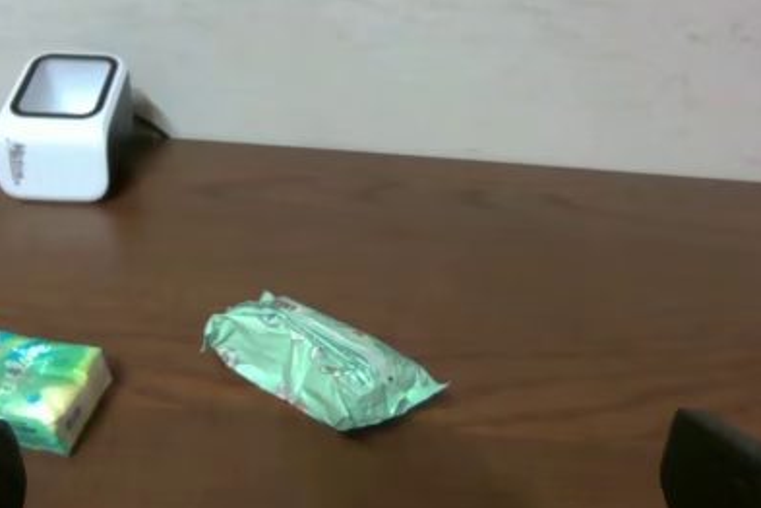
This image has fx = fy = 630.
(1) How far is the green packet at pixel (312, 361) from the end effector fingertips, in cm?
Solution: approximately 21.4 centimeters
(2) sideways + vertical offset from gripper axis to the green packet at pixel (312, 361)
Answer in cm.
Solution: left 1.0 centimeters and down 10.8 centimeters
